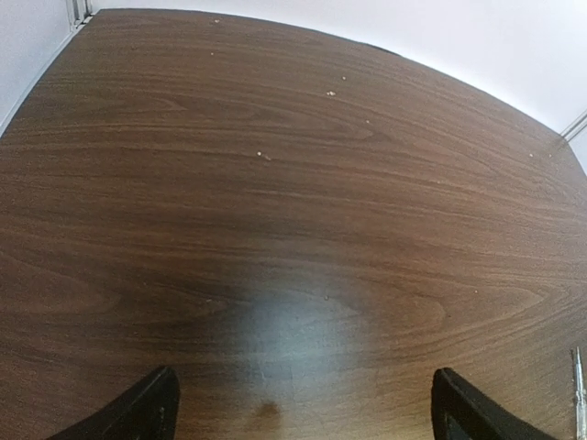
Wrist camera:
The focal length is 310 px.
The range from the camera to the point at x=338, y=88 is 35.6 centimetres.
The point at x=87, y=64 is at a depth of 27.2 centimetres.
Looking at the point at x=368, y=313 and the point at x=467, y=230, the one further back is the point at x=467, y=230.
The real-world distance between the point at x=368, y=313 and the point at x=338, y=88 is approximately 27.2 centimetres.
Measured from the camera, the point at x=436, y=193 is 31.4 centimetres away.
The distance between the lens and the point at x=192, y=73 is 30.2 centimetres.
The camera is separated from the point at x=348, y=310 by 22.6 centimetres.
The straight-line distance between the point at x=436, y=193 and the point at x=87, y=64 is 43.4 centimetres.
